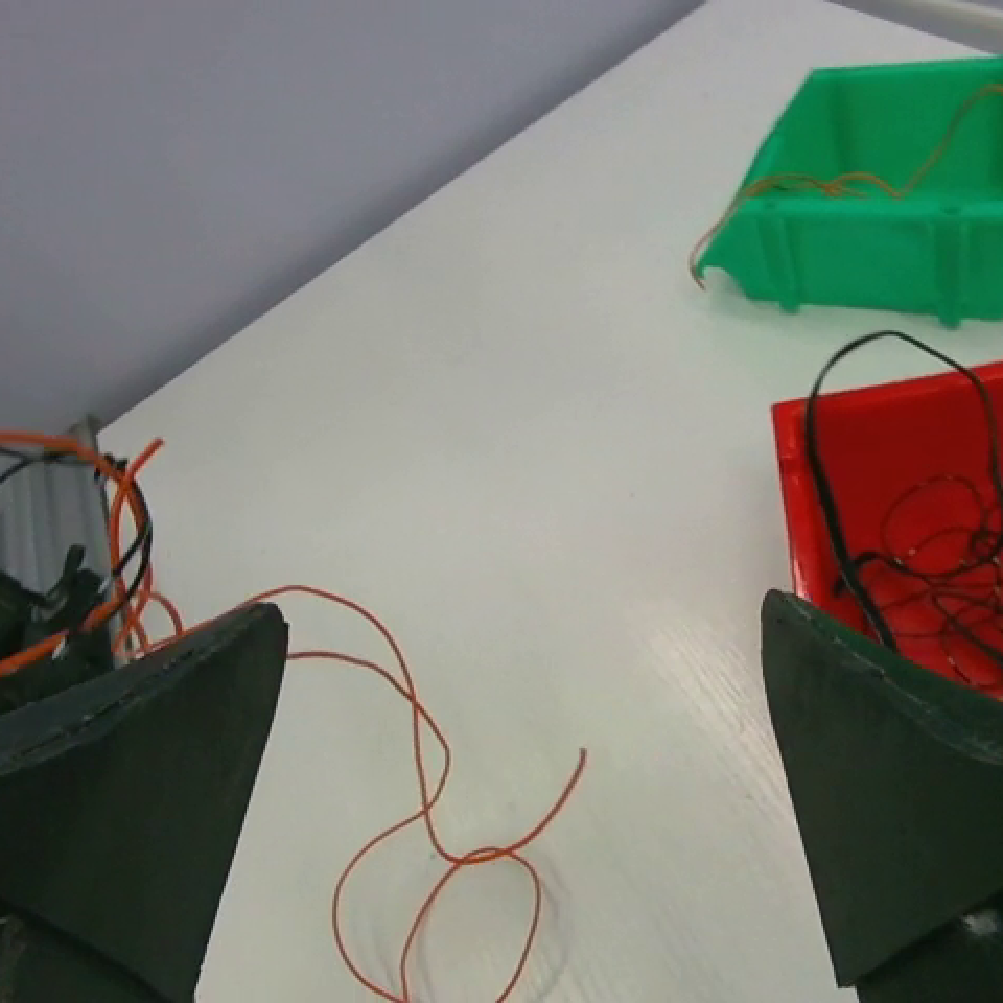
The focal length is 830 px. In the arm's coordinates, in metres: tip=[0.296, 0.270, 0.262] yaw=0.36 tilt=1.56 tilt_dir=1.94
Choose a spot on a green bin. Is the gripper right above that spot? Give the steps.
Green bin: at (943, 251)
Going straight down, the gripper lands at: (745, 916)
Error right in the image ≈ 0.150 m
Error up in the image ≈ 0.267 m
Image right, in the arm's axes = (cos(yaw), sin(yaw)) = (cos(0.36), sin(0.36)) = (0.936, 0.352)
Image up, in the arm's axes = (-sin(yaw), cos(yaw)) = (-0.352, 0.936)
Move = error right × image right + error up × image up = 0.150 × (0.936, 0.352) + 0.267 × (-0.352, 0.936) = (0.046, 0.303) m
Target = tip + move = (0.296, 0.270) + (0.046, 0.303) = (0.342, 0.573) m
Distance to move = √(0.046² + 0.303²) = 0.306 m
Lined up (within 0.02 m)? 0.306 ≥ 0.02, so no
